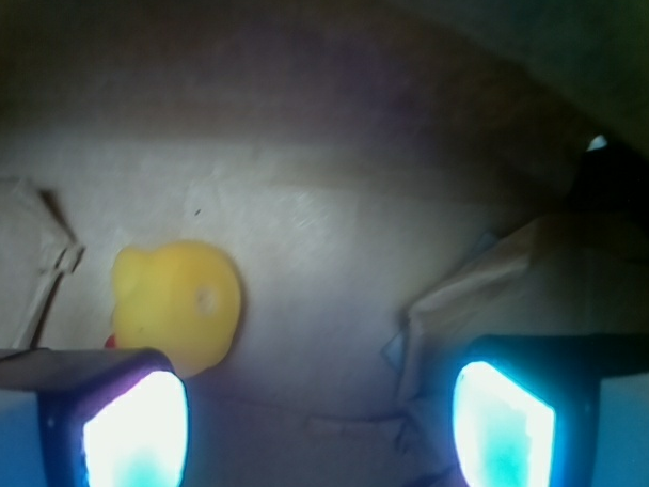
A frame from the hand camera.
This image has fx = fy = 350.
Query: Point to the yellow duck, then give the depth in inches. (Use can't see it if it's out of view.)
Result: x=177, y=301, 2.9 inches
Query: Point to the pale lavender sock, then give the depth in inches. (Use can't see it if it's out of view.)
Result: can't see it
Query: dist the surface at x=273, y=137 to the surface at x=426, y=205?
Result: Roughly 1.8 inches
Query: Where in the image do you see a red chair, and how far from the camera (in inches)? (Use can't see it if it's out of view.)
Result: can't see it
